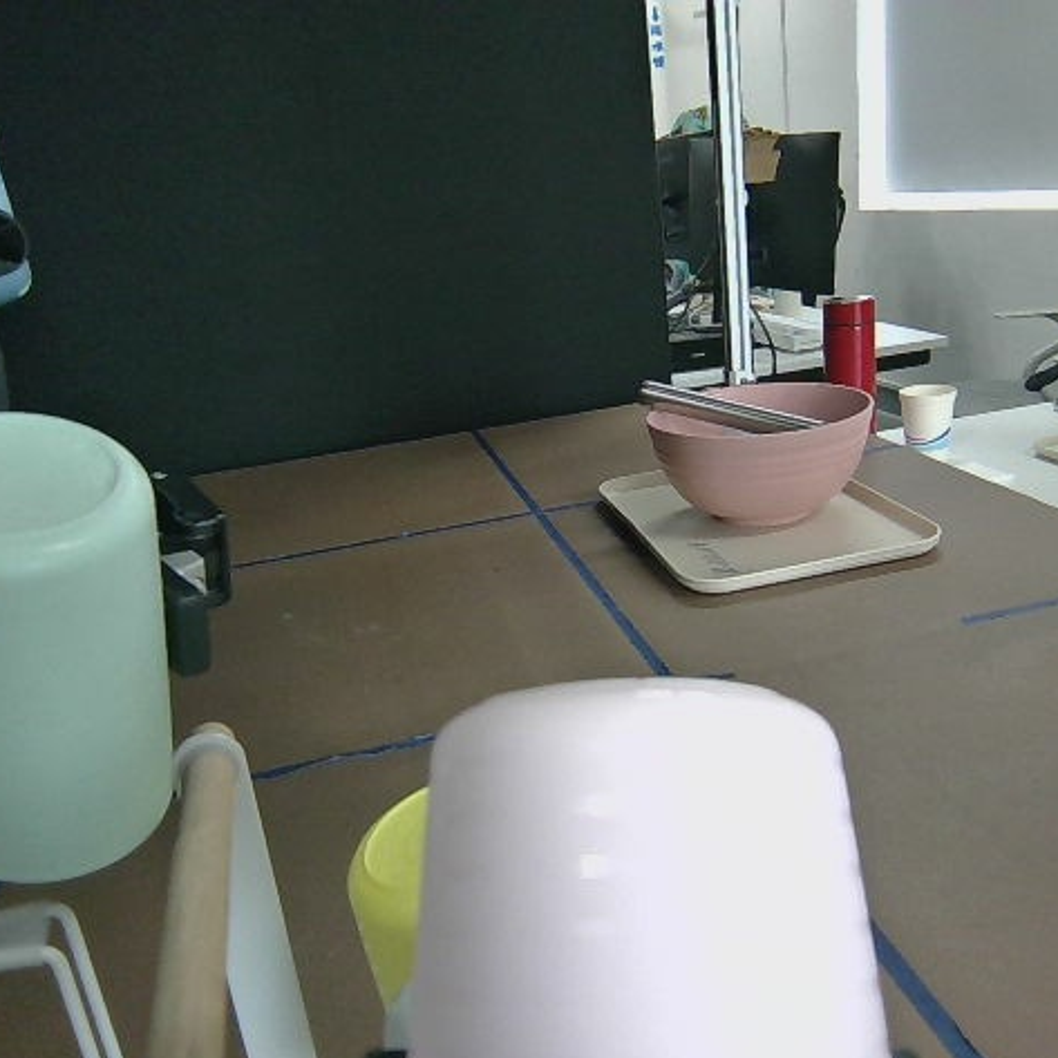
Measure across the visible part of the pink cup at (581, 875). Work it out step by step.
True size ≈ 5.2 cm
Edge pixels: (426, 875), (862, 875)
Size in the image = 862 - 426 = 436 px
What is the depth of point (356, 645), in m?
0.78
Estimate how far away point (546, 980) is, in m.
0.11
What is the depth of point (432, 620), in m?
0.81
